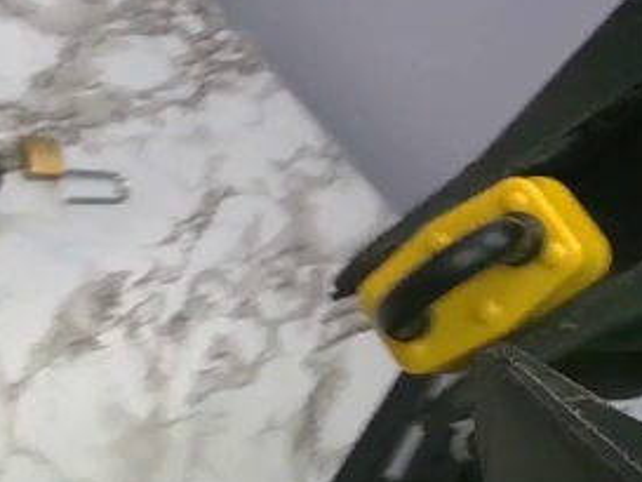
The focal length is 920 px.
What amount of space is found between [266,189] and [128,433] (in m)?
0.27

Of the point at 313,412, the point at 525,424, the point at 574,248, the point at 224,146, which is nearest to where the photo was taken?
the point at 525,424

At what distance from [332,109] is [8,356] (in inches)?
17.54

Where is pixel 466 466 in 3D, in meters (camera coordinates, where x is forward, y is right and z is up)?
(0.712, 0.110, -0.172)

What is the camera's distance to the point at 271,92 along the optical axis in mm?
845

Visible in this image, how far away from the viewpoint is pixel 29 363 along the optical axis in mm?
547

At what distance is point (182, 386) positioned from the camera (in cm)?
61.4

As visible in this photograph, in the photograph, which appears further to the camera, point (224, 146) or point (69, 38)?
point (224, 146)

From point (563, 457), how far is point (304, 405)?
583 millimetres

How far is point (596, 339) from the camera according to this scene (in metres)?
0.21

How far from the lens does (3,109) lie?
629mm

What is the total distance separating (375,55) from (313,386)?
0.33 meters

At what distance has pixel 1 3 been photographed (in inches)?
26.65

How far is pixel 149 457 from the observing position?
1.876ft

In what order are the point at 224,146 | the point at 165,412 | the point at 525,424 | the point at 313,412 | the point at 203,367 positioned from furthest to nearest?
1. the point at 224,146
2. the point at 313,412
3. the point at 203,367
4. the point at 165,412
5. the point at 525,424

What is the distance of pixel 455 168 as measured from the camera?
2.865 feet

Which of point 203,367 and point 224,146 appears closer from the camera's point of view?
point 203,367

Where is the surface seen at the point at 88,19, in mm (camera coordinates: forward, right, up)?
(730, -188, 178)

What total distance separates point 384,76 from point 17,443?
492 mm

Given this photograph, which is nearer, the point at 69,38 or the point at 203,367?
the point at 203,367

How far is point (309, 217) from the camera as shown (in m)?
0.79

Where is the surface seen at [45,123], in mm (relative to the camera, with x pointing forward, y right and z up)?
(649, -198, 85)

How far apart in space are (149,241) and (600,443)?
580mm
